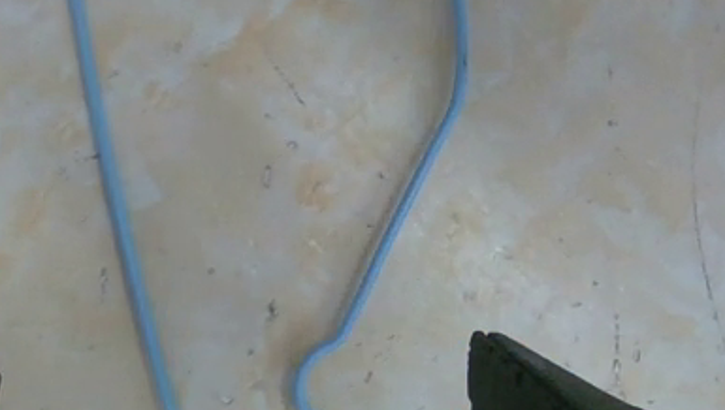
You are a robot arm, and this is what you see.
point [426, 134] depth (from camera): 27.4 cm
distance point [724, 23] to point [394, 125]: 12.2 cm
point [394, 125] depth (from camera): 27.1 cm
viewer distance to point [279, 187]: 26.0 cm
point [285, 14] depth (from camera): 26.4 cm
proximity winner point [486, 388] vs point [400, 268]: point [486, 388]
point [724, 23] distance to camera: 30.4 cm
